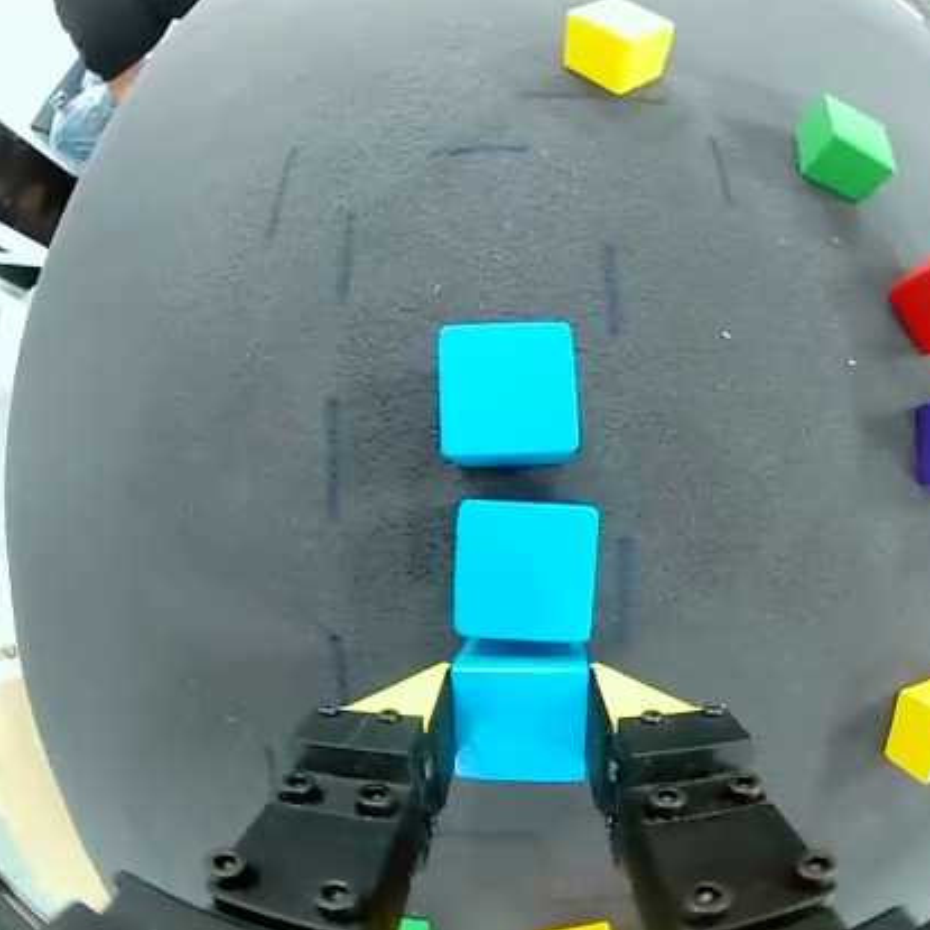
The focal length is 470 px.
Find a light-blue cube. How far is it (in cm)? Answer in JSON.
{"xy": [505, 370], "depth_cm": 10.0}
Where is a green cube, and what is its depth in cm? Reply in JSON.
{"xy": [828, 155], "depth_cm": 11.2}
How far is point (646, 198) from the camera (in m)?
0.13
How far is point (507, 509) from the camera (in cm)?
10.0
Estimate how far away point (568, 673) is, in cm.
9.5
